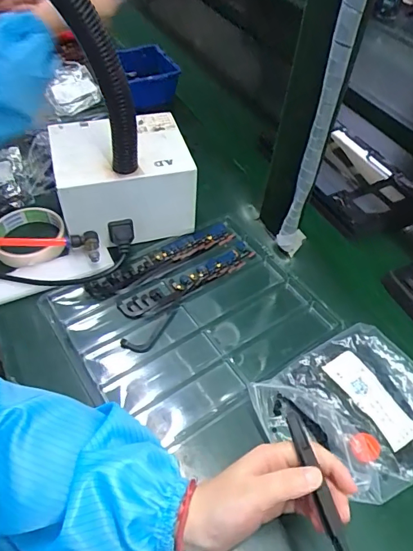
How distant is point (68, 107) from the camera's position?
75.8 cm

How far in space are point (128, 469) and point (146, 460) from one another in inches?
0.67

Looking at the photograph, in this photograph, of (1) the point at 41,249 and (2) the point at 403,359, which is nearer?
(2) the point at 403,359

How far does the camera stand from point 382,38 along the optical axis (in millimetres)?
1243

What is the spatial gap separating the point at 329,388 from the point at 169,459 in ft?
0.583

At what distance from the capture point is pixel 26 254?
0.505 meters

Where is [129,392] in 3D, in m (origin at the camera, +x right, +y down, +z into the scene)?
(-0.077, 0.117, 0.427)

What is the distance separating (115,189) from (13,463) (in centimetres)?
28.7

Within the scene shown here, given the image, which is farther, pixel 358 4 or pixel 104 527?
pixel 358 4

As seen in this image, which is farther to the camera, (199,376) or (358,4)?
(199,376)

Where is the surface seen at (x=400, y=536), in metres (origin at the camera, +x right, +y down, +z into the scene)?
(0.160, 0.214, 0.352)

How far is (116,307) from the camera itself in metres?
0.483

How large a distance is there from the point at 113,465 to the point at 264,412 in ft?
0.537

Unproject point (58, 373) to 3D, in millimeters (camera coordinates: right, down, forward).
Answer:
(-152, 100, 439)

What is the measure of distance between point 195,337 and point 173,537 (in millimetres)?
199

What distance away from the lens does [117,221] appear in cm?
51.6

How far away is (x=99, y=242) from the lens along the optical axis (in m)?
0.509

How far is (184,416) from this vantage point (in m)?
0.411

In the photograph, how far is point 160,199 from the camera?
0.494 m

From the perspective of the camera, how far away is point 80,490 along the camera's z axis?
0.963 feet

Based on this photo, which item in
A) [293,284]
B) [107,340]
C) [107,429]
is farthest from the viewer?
[293,284]

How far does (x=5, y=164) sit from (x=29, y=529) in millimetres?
513

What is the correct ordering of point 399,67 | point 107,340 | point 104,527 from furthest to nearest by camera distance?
point 399,67 > point 107,340 > point 104,527
